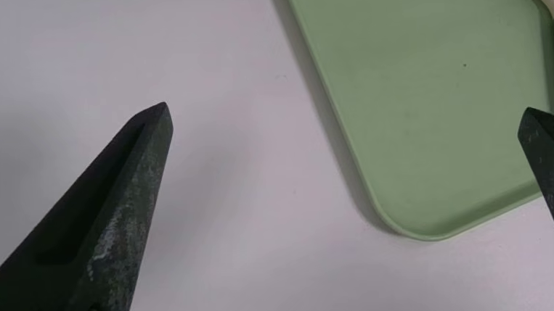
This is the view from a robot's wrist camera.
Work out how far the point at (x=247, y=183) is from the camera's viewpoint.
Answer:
26.2 centimetres
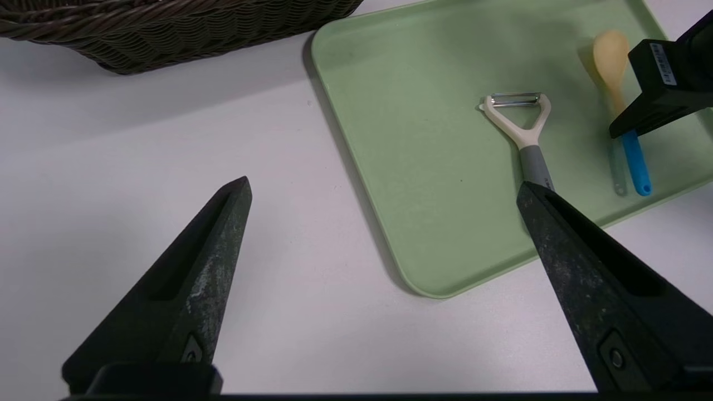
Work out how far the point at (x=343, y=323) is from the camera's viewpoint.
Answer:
28.1 centimetres
